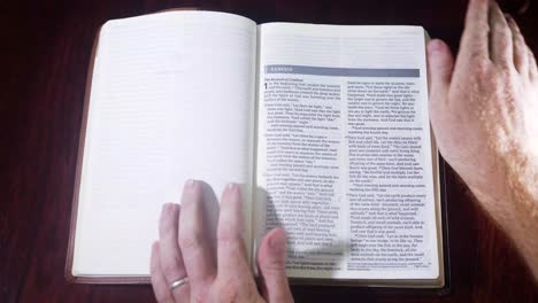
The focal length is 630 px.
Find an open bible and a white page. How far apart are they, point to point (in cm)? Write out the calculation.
Open bible: pixel (266, 141), depth ≈ 50.7 cm
White page: pixel (162, 129), depth ≈ 50.7 cm
Gap in the image plane ≈ 8.3 cm
Depth gap = 50.7 − 50.7 = 0.0 cm
Total distance = √(gap in the image plane² + depth gap²) = √(8.3² + 0.0²) = 8.3 cm
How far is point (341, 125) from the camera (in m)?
0.518
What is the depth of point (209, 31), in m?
0.519
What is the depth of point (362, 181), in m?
0.508
